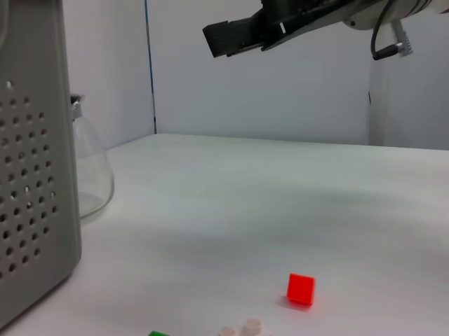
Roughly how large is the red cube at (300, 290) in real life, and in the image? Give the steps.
Physical size ≈ 1.7 cm
Opposite edges: (299, 302), (303, 276)
Size in the image = √((303 − 299)² + (302 − 276)²) = 26 px
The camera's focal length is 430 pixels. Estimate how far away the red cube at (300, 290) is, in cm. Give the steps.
Distance = focal length × physical size / size in the image = 430 × 1.7 / 26 = 28.1 cm
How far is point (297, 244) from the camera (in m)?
0.358
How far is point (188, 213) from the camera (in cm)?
43.2
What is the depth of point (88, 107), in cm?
66.7
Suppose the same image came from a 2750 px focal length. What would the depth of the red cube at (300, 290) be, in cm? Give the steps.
Distance = focal length × physical size / size in the image = 2750 × 1.7 / 26 = 179.8 cm
